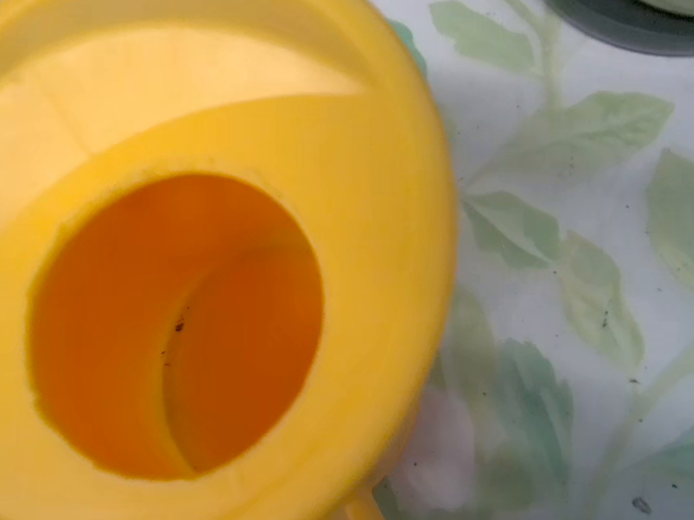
Q1. closer one? the spot at (27, 67) / the spot at (483, 226)
Reply in plain English.
A1. Looks like the spot at (27, 67).

Q2. How far away from the viewer does the spot at (676, 327) sit? In cm, please. Reply in plain English.
A2. Close to 18.2 centimeters.

Q3. Camera-wise, the spot at (564, 100) or the spot at (638, 380), which is closer? Reply in plain English.
A3. The spot at (638, 380) is the nearer one.

Q4. What distance separates the spot at (649, 93) from the camera? In cm, please. Reply in plain English.
A4. I'd estimate 21.1 centimeters.

Q5. How far off is the spot at (533, 401) from whoever took this picture? In cm, please. Reply in plain English.
A5. Maybe 17.7 centimeters.

